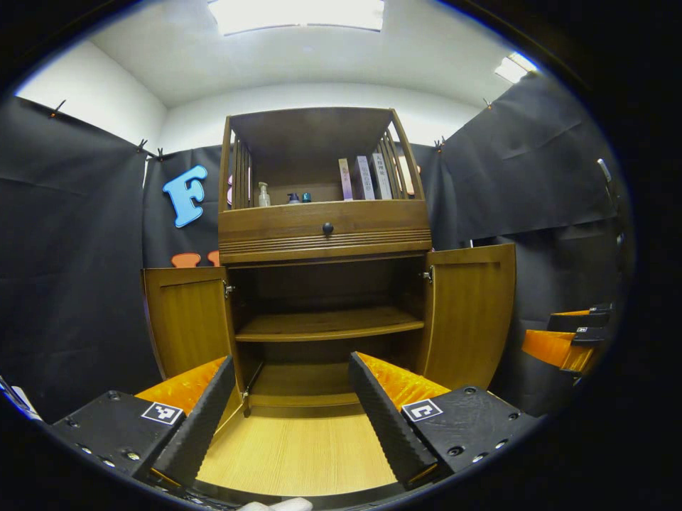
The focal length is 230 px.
Relative to the camera, the inner shelf at column 329, row 323 sits at a depth of six hundred forty-three millimetres.
How much farther pixel column 287, row 383 is than the brown wooden shoe cabinet at column 326, row 227 from the camera: one hundred sixty-five millimetres.
With pixel column 468, row 288 set to zero depth, pixel column 153, row 192 sits at four hundred six millimetres.
From the viewpoint of this photo, pixel column 253, row 211 is five hundred sixteen millimetres away.
Looking through the camera, pixel column 447, row 116 is about one thousand three hundred seventy-four millimetres away.
The distance between the lens and pixel column 156, row 133 is one thousand forty millimetres.
The depth of pixel column 247, row 106 is one thousand two hundred thirty-six millimetres.
Pixel column 253, row 211 and the brown wooden shoe cabinet at column 326, row 227 are one hundred eighty-six millimetres apart.
